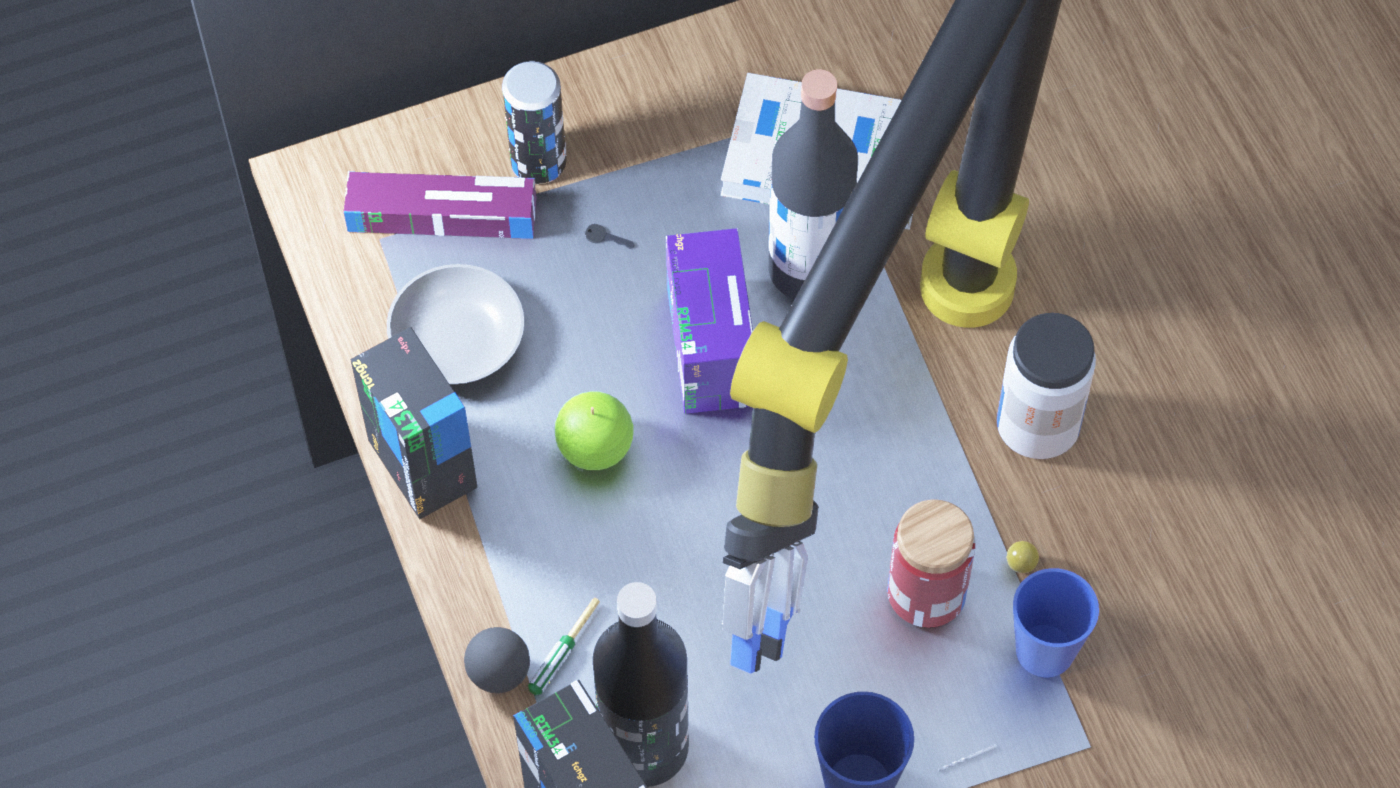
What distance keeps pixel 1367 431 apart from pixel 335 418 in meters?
1.238

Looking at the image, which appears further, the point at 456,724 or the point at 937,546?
the point at 456,724

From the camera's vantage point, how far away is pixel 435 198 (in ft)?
9.106

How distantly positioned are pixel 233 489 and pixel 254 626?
0.177 metres

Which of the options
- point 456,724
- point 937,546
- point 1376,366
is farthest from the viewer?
point 456,724

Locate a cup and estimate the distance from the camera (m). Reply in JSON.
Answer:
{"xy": [1052, 620], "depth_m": 2.596}

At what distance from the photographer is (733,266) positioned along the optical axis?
267.2 centimetres

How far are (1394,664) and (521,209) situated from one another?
34.88 inches

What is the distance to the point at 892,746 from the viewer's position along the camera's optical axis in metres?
2.505

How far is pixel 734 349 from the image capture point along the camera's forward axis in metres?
2.632

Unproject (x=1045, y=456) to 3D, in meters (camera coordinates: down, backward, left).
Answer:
(0.056, -2.677, -0.309)

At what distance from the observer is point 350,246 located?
110.05 inches

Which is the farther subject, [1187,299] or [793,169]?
[1187,299]

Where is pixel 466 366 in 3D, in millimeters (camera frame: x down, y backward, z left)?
(-25, -2728, 213)

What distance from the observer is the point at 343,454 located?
3483 millimetres

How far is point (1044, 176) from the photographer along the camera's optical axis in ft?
9.282

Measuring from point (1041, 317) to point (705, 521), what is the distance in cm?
34.9

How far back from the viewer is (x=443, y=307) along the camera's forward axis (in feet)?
9.046
